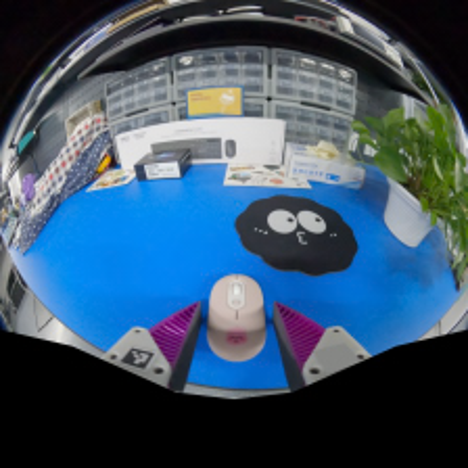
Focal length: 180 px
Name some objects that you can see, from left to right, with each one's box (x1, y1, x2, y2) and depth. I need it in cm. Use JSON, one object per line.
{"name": "sticker sheet", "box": [86, 169, 136, 192], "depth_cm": 51.2}
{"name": "clear plastic drawer cabinet", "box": [109, 107, 173, 138], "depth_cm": 46.7}
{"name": "white keyboard box", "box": [115, 117, 286, 169], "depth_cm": 45.7}
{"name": "small black box", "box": [134, 148, 192, 180], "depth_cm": 42.3}
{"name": "clear plastic drawer cabinet", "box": [173, 98, 270, 121], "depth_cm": 44.0}
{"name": "yellow box", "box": [186, 88, 242, 119], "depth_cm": 38.5}
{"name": "sticker sheet", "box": [224, 163, 311, 190], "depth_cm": 45.5}
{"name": "black mouse pad", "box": [236, 196, 357, 276], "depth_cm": 29.1}
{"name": "clear plastic drawer cabinet", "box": [272, 100, 353, 153], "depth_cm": 45.9}
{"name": "white tissue box", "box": [284, 144, 366, 188], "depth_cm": 40.7}

